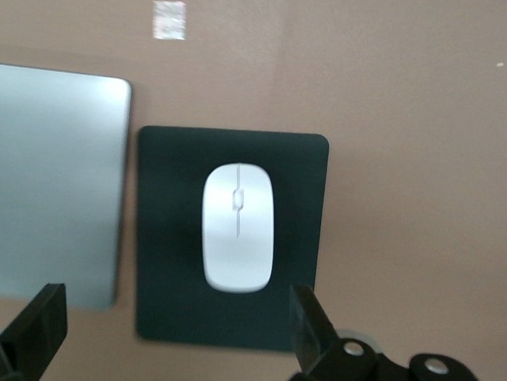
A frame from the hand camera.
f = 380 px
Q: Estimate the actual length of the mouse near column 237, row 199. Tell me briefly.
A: close to 11 cm
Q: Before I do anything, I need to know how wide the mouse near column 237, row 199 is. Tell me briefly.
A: About 6 cm, judging by the image.
